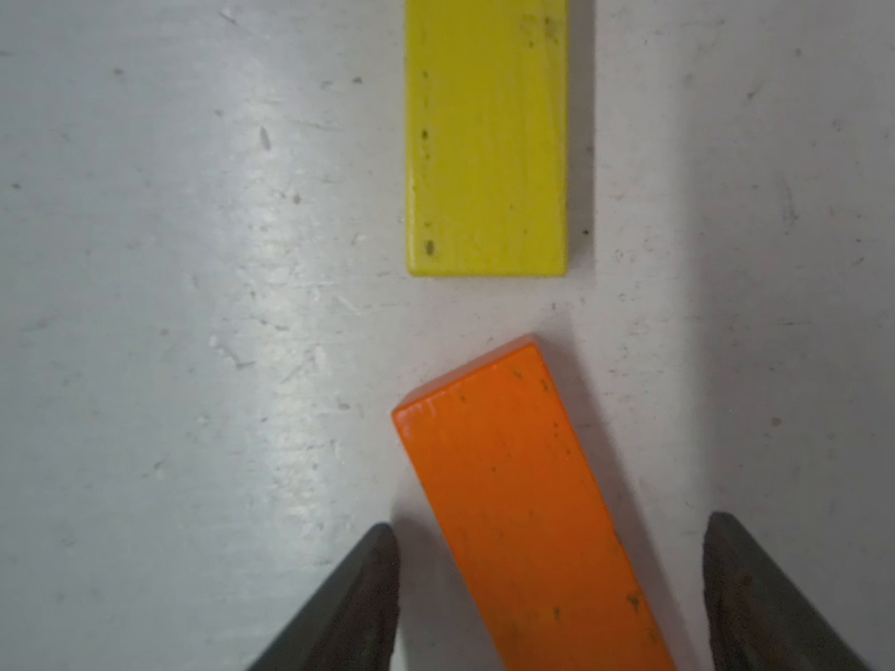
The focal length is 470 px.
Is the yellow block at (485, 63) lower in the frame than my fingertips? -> No.
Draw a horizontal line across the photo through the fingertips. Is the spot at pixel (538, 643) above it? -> No.
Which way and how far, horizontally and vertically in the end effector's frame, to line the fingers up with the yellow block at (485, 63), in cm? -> You'd move 1.0cm to the left and 8.3cm up.
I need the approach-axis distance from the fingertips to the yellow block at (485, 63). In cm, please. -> 3.0cm in the pointing direction.
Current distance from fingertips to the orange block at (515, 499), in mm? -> About 18mm.
